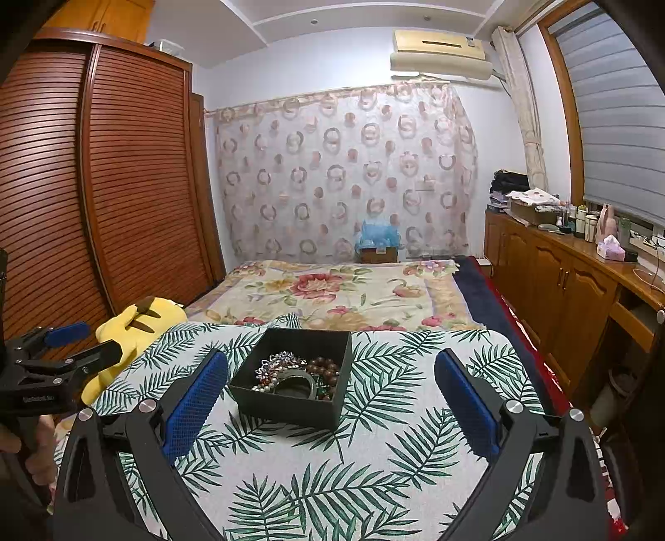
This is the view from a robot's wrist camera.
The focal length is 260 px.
(1) Farther one, the black open box at (290, 409) or the yellow plush toy at (133, 322)?
1) the black open box
2) the yellow plush toy
Solution: 2
(2) What's the depth of the palm-leaf cloth at (395, 449) in this frame?
1) 8.7 cm
2) 36.5 cm
3) 22.6 cm
4) 14.0 cm
Solution: 3
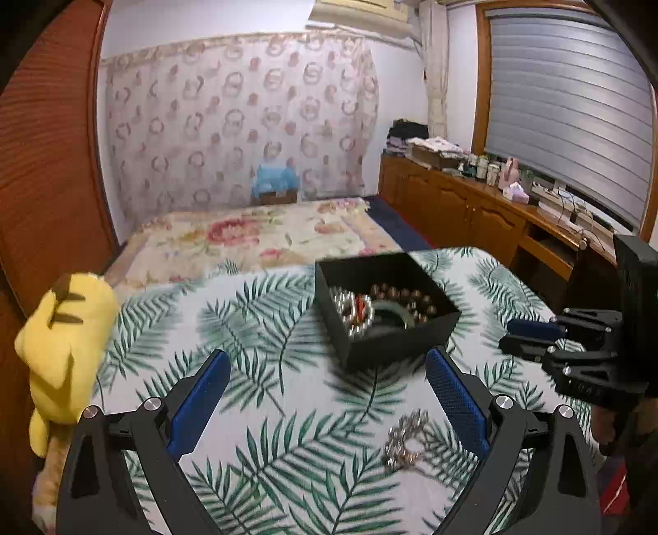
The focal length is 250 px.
(3) Farther one, the black open box at (395, 354) or point (312, 479)?
1) the black open box at (395, 354)
2) point (312, 479)
Solution: 1
(4) What's the depth of the flowered bed at (255, 235) in this frame?
1) 73.3 cm
2) 110.9 cm
Solution: 2
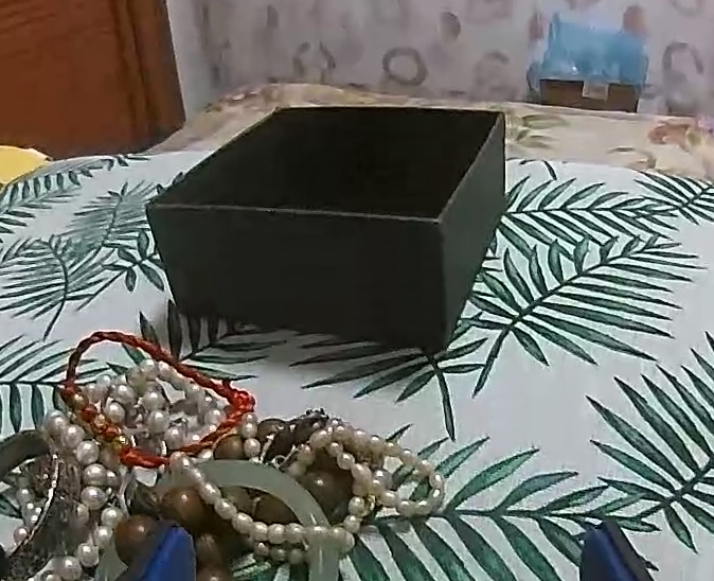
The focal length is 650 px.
(5) Farther one, point (366, 338) or point (90, 49)?
1) point (366, 338)
2) point (90, 49)
Solution: 2
(6) What's the depth of the black box at (339, 226) in this frame?
1) 12.4 cm
2) 23.3 cm
Solution: 2
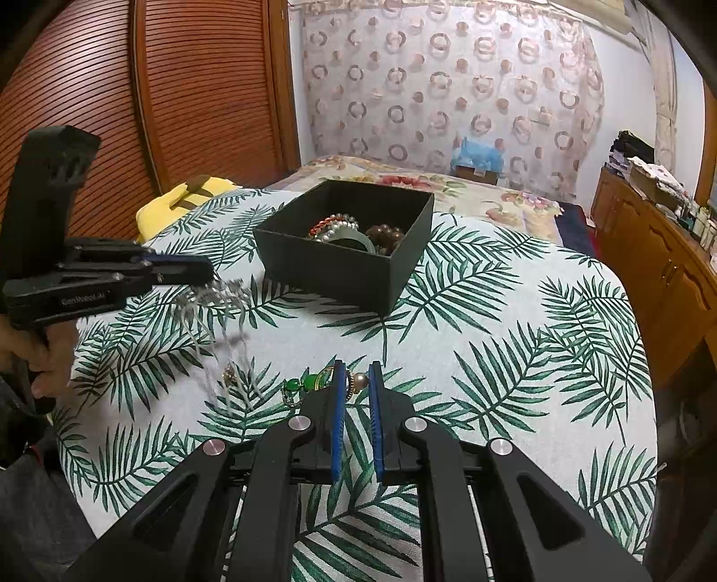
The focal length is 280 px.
(7) Farther one, point (483, 102) or point (435, 350)?
1) point (435, 350)
2) point (483, 102)
Solution: 2
(8) What's the depth of point (308, 121) in this frame?
1) 105.1 cm
2) 199.9 cm
Solution: 2
